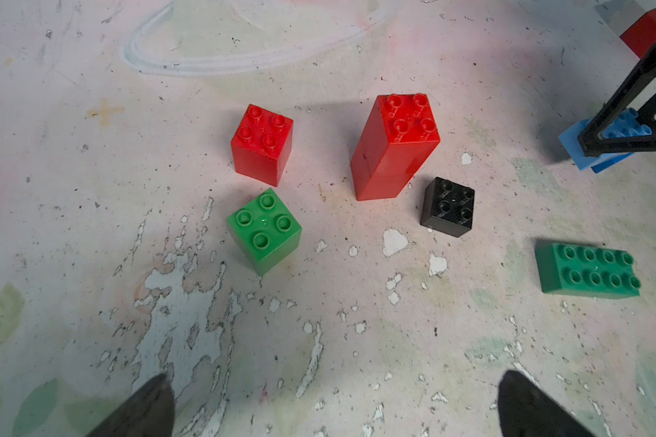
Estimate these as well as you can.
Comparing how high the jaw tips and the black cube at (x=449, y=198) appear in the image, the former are lower.
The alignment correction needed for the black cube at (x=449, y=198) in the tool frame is 0.084 meters right and 0.028 meters down.
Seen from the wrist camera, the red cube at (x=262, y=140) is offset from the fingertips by 0.046 meters left.
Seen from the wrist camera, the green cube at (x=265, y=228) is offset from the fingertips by 0.041 meters left.
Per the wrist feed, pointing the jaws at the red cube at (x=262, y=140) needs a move up.
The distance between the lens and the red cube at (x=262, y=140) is 0.209 meters.
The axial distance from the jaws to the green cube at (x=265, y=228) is 0.100 meters.
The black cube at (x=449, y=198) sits 0.243 meters from the camera.
